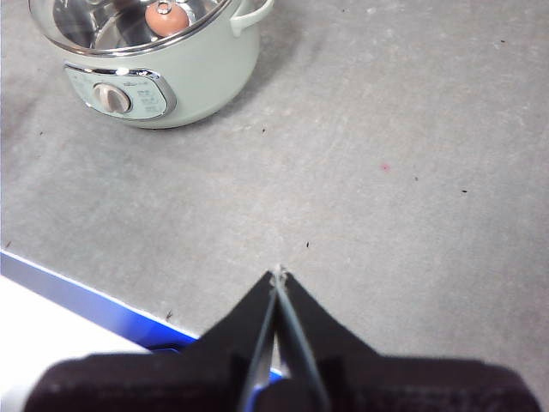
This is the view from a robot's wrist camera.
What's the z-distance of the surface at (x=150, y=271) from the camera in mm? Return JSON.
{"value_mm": 419}
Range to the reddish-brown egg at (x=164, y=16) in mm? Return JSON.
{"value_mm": 475}
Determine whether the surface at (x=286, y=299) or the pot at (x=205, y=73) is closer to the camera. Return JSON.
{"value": "surface at (x=286, y=299)"}
